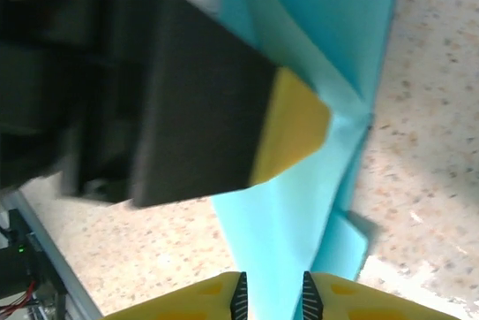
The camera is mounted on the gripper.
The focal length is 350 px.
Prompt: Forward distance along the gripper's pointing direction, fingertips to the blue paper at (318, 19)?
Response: Roughly 0.084 metres

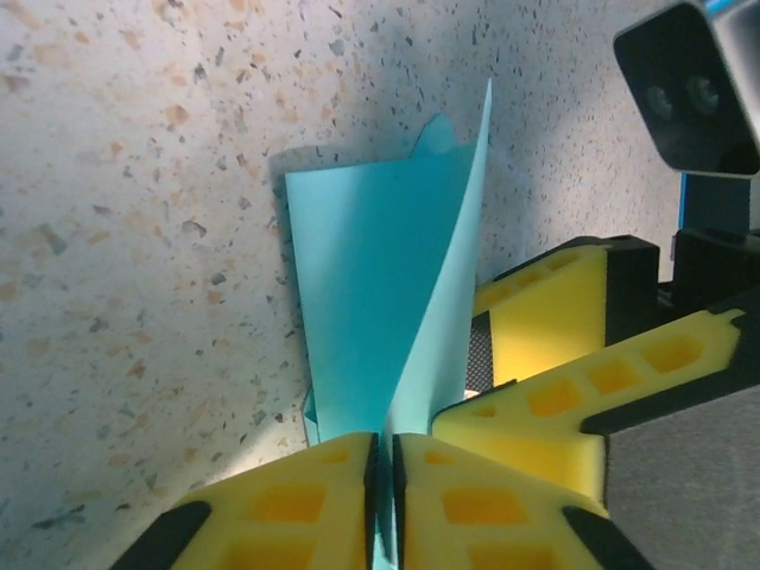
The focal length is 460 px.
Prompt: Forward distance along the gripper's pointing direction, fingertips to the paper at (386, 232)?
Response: Roughly 0.046 metres

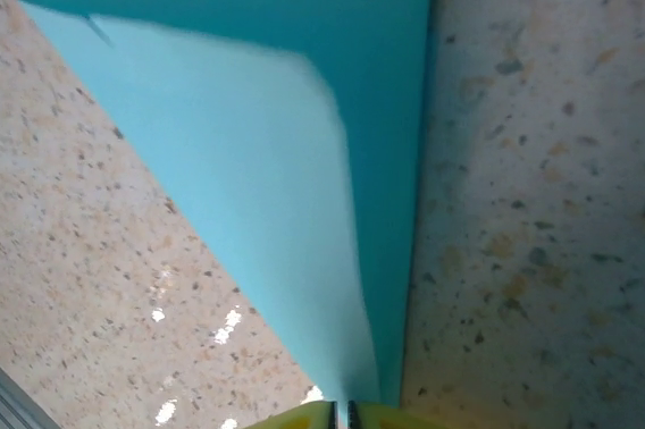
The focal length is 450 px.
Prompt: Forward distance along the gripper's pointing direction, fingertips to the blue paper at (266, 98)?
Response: Roughly 0.012 metres

